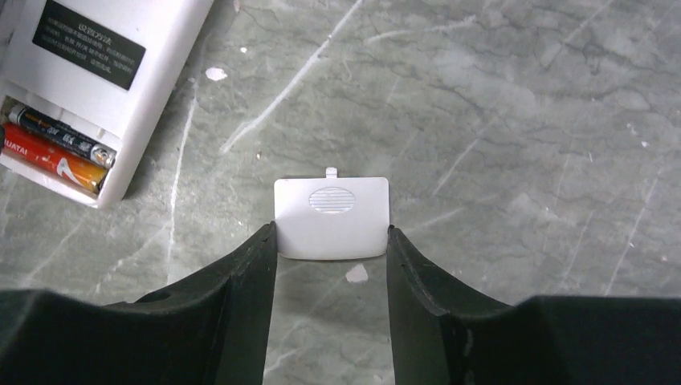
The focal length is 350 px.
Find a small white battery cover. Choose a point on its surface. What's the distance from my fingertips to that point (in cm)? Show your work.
Where the fingertips would meet: pixel (333, 234), depth ≈ 14.9 cm
Small white battery cover: pixel (332, 208), depth ≈ 15.0 cm
Ahead = object depth − fingertip depth = 15.0 − 14.9 = 0.1 cm
Right of the fingertips ≈ -0.1 cm
Down from the fingertips ≈ -1.1 cm
Straight-line distance = √(ahead² + right² + down²) = √(0.1² + (-0.1)² + (-1.1)²) = 1.1 cm
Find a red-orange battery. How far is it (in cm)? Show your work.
Position in the image: (43, 154)
Opposite edges: (45, 169), (56, 145)
Span in the image = √((56 − 45)² + (169 − 145)²) = 26 px
True span ≈ 1.0 cm
Distance from the camera = focal length × true span / span in the image = 350 × 1.0 / 26 = 13.5 cm
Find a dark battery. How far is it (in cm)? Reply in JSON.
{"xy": [43, 126], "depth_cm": 13.3}
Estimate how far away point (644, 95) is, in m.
0.15
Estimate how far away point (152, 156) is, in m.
0.15
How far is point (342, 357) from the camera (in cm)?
16.7
